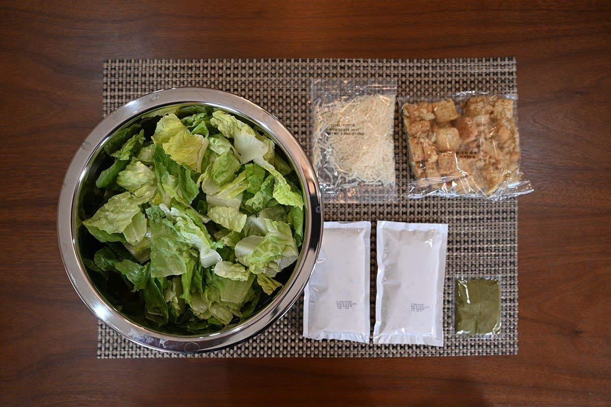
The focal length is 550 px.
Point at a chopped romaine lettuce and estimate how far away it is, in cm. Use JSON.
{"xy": [194, 218], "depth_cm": 51.5}
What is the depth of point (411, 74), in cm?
63.6
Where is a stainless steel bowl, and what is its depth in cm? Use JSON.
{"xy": [86, 177], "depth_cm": 50.9}
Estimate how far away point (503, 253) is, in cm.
63.8
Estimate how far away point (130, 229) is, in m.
0.519
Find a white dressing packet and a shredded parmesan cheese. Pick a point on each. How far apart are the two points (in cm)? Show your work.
White dressing packet: at (410, 283), depth: about 62.4 cm
Shredded parmesan cheese: at (356, 141), depth: about 61.8 cm
Offset in the image plane: about 17.3 cm
Depth offset = 62.4 - 61.8 = 0.6 cm
Straight-line distance = sqrt(offset in the image plane^2 + depth offset^2) = sqrt(17.3^2 + 0.6^2) = 17.3 cm
